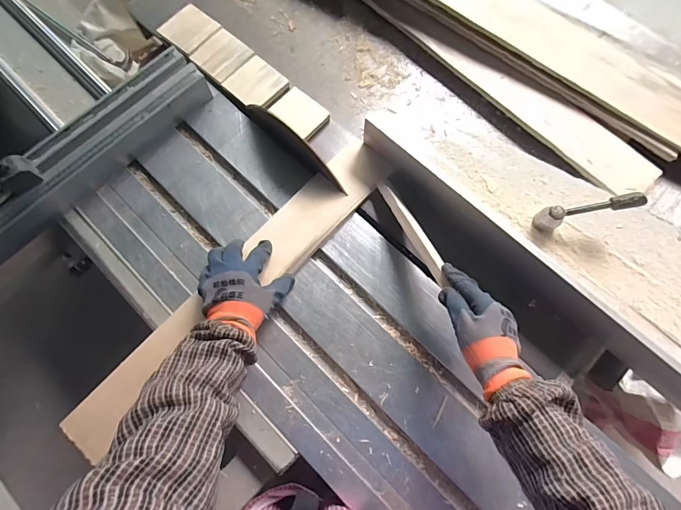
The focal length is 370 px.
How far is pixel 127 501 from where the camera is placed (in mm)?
270

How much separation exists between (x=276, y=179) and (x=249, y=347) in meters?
0.301

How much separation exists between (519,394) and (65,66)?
3.614 feet

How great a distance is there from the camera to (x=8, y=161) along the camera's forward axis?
0.549 m

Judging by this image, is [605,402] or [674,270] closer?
[674,270]

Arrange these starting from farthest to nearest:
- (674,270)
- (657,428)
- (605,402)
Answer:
(605,402), (657,428), (674,270)

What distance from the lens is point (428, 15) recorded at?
678 mm

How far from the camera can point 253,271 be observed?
20.41 inches

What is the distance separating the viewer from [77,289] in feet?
3.874

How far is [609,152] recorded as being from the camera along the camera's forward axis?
594 mm

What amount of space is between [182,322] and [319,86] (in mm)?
473

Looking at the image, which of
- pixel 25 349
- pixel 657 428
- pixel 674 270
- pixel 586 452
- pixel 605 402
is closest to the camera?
pixel 586 452

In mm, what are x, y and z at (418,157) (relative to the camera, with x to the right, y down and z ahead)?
(120, -150, 569)

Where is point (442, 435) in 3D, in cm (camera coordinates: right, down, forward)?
(14.2, 25.2, 51.7)

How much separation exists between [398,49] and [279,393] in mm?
645

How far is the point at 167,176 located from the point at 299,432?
47.1 centimetres

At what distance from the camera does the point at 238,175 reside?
651 millimetres

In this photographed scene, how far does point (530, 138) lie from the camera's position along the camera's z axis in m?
0.635

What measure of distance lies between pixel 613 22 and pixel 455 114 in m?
0.363

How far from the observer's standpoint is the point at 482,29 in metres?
0.644

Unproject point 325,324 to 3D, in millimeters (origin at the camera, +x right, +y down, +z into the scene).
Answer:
(-22, 105, 561)

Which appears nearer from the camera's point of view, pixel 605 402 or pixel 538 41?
pixel 538 41
